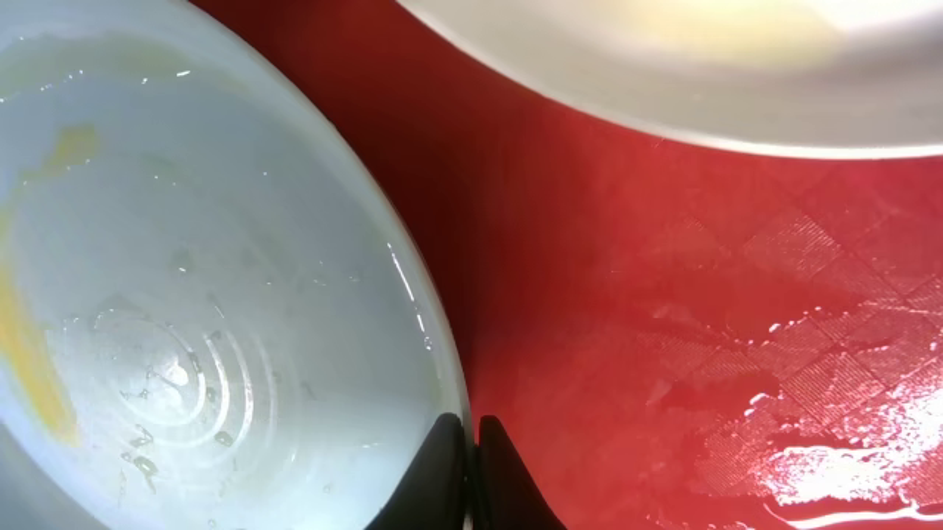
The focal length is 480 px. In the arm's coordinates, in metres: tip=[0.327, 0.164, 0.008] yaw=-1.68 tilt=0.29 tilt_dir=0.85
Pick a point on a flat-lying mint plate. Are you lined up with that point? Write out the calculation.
Flat-lying mint plate: at (193, 295)
Spot straight below the gripper: (482, 399)
Offset right in the image ≈ -0.068 m
Offset up in the image ≈ 0.023 m
Image right, in the arm's axes = (cos(yaw), sin(yaw)) = (cos(-1.68), sin(-1.68)) = (-0.109, -0.994)
Image up, in the arm's axes = (-sin(yaw), cos(yaw)) = (0.994, -0.109)
Move = offset right × image right + offset up × image up = -0.068 × (-0.109, -0.994) + 0.023 × (0.994, -0.109) = (0.030, 0.065) m
Goal = tip + move = (0.327, 0.164) + (0.030, 0.065) = (0.357, 0.229) m
Length of the move = √(0.030² + 0.065²) = 0.072 m
Lined up (within 0.02 m)? 0.072 ≥ 0.02, so no
